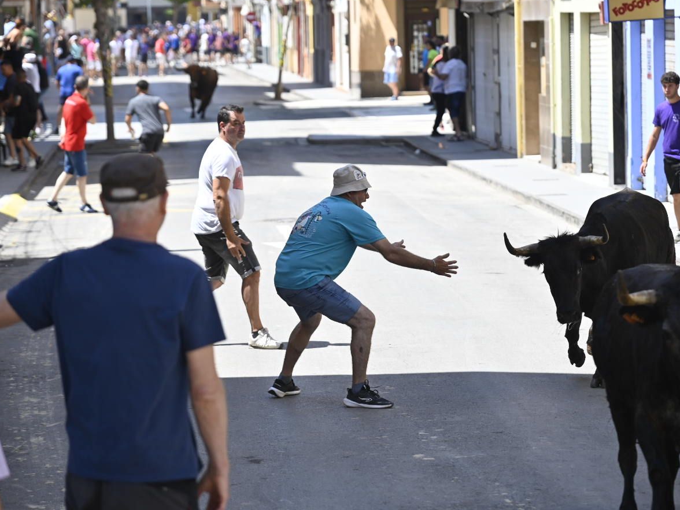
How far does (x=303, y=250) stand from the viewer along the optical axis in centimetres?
1007

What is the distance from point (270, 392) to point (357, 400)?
77 cm

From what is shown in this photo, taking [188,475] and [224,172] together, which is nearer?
[188,475]

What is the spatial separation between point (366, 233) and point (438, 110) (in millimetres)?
25164

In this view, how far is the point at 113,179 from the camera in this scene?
471cm

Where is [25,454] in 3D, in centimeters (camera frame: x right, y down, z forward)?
(-194, 123, 915)

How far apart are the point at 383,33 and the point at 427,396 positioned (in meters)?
41.2

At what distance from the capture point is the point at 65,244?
19.0 m

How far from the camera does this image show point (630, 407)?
7092mm

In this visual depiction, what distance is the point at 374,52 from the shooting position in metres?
51.1

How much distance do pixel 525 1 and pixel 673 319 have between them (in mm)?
23052

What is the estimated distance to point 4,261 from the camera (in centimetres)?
1802

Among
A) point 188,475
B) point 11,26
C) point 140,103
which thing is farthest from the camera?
point 11,26

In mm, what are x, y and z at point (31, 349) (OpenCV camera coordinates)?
(-2637, 808, 12648)

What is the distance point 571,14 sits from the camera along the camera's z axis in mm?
26524

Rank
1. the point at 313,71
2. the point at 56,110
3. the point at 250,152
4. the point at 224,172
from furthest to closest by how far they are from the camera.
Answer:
the point at 313,71 > the point at 56,110 > the point at 250,152 > the point at 224,172

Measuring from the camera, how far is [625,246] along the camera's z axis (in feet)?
34.8

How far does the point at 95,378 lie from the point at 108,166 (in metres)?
0.70

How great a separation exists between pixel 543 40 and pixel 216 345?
57.6ft

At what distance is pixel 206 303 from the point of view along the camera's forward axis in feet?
15.3

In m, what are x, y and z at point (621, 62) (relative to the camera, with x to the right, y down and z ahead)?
(4.53, -3.11, 23.72)

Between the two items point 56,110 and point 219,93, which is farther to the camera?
point 219,93

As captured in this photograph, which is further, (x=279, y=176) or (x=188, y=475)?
(x=279, y=176)
